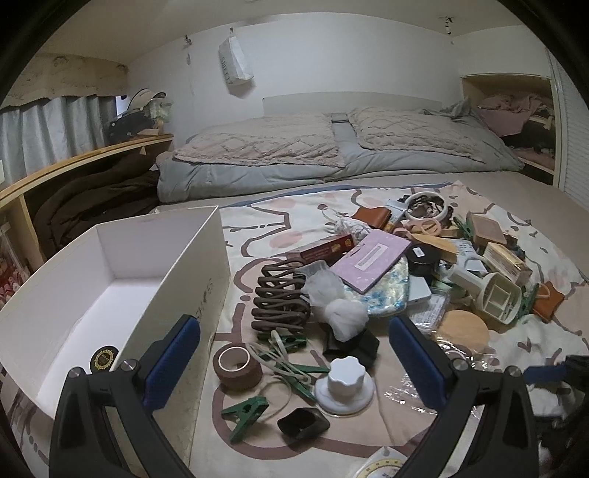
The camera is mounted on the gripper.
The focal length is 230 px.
Which of the brown tape roll located at (237, 366) or the pink booklet located at (370, 259) is the shorter distance from the camera? Use a full sentence. Answer: Between the brown tape roll located at (237, 366) and the pink booklet located at (370, 259), the one closer to the camera is the brown tape roll.
From where the camera stands, is the patterned cloth located at (295, 217) or the white knob located at (344, 382) closer? Use a full sentence. Answer: Out of the patterned cloth located at (295, 217) and the white knob located at (344, 382), closest to the camera is the white knob.
For this photo, is the white box located at (122, 279) or the brown coil hair clip located at (278, 302) closer to the camera? Use a full sentence. Answer: Measured from the camera, the closer of the white box located at (122, 279) and the brown coil hair clip located at (278, 302) is the brown coil hair clip.
The spot at pixel (155, 359) and the spot at pixel (265, 298): which of them is farther from the lens? Use a full sentence. Answer: Of the two, the spot at pixel (155, 359) and the spot at pixel (265, 298), the farther is the spot at pixel (265, 298).
For this photo, is the spot at pixel (190, 409) or the spot at pixel (318, 93) closer to the camera? Use a full sentence. Answer: Out of the spot at pixel (190, 409) and the spot at pixel (318, 93), closest to the camera is the spot at pixel (190, 409).
how far the brown coil hair clip located at (278, 302) from the white knob located at (344, 382)
In centimetres, please. Use a full sentence. Answer: The brown coil hair clip located at (278, 302) and the white knob located at (344, 382) sit about 11.2 centimeters from each other.
